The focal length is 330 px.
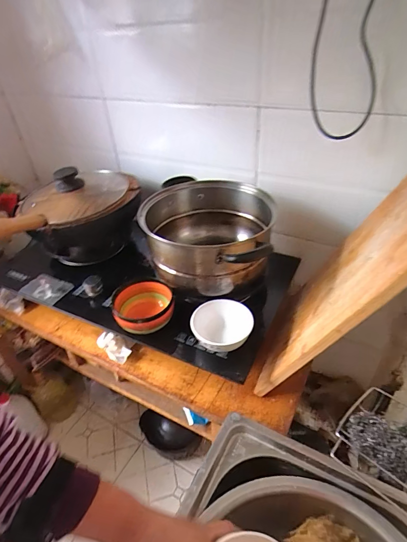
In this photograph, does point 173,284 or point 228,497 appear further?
point 173,284

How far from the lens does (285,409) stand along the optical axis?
2.064 feet

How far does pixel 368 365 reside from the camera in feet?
2.801

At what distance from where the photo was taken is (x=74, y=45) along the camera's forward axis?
803 millimetres

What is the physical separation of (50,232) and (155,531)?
1.929ft

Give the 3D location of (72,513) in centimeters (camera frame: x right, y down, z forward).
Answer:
(-13.5, 25.2, 34.1)

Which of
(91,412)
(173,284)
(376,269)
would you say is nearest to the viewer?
(376,269)

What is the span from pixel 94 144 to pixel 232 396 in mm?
823

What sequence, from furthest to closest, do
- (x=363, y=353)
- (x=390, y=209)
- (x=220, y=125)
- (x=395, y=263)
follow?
(x=363, y=353)
(x=220, y=125)
(x=390, y=209)
(x=395, y=263)

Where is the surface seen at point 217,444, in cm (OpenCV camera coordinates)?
(2.4, 29.0, 54.9)

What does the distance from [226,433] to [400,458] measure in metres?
0.269

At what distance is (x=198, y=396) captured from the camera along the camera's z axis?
65.6cm

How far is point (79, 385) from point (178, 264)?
1.024 m

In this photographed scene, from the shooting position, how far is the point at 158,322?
0.627 metres

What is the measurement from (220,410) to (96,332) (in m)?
0.361

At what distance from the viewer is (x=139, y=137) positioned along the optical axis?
0.890m

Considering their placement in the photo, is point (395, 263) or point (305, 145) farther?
point (305, 145)

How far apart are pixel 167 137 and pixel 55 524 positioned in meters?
0.787

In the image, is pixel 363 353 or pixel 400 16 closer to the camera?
pixel 400 16

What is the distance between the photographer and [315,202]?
2.482ft

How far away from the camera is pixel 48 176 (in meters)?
1.184

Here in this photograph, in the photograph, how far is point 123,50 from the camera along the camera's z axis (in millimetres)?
800

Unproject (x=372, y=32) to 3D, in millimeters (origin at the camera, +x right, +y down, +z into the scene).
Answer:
(299, -424, 584)
